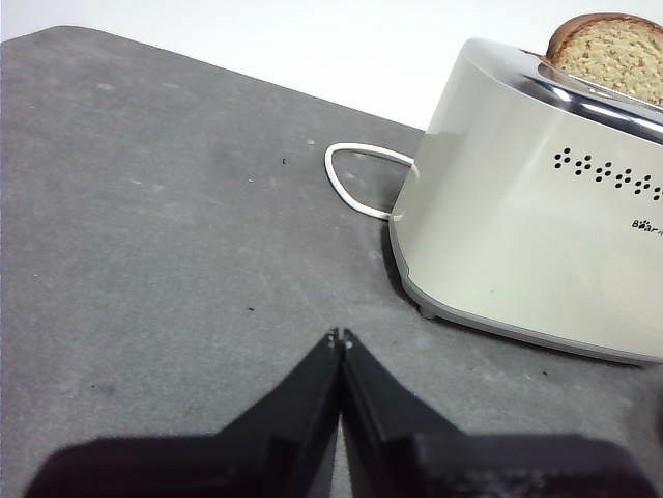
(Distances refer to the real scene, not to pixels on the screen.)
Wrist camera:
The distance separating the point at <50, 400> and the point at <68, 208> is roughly 16.6 cm.
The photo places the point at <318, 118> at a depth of 67.2 cm.
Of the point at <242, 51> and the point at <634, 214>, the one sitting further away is the point at <242, 51>.
